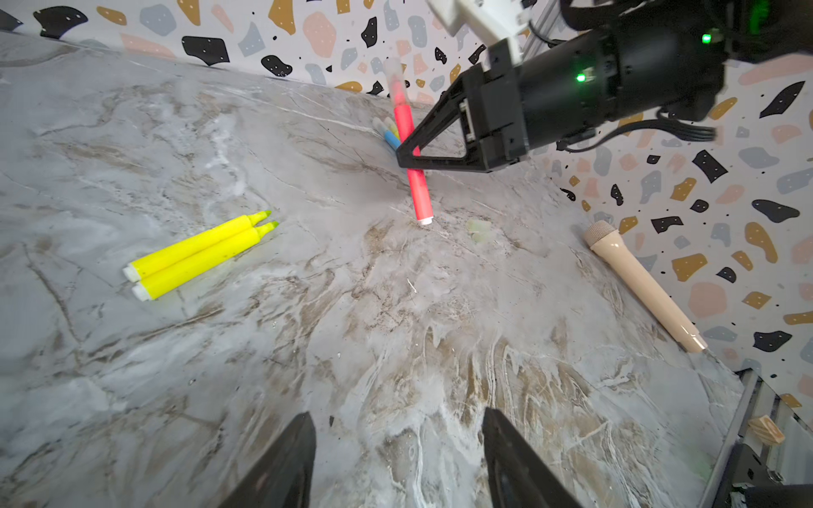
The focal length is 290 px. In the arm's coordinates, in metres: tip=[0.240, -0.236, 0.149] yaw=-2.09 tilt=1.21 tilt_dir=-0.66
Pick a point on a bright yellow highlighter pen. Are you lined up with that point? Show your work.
Bright yellow highlighter pen: pixel (167, 256)
Spot straight below the gripper: (322, 486)
Gap right in the picture ≈ -0.148 m
Gap up in the picture ≈ 0.133 m
Picture right, in the arm's axes = (cos(yaw), sin(yaw)) = (cos(-2.09), sin(-2.09)) = (-0.496, -0.868)
Picture up, in the arm's axes = (-sin(yaw), cos(yaw)) = (0.868, -0.496)
Move = gap right * picture right + gap up * picture up = -0.148 * (-0.496, -0.868) + 0.133 * (0.868, -0.496) = (0.189, 0.062) m
Target = tip + move = (0.240, -0.236) + (0.189, 0.062) = (0.429, -0.174) m
Length of the move = sqrt(0.189^2 + 0.062^2) = 0.199 m
Lined up (within 0.02 m)? 0.199 >= 0.02, so no
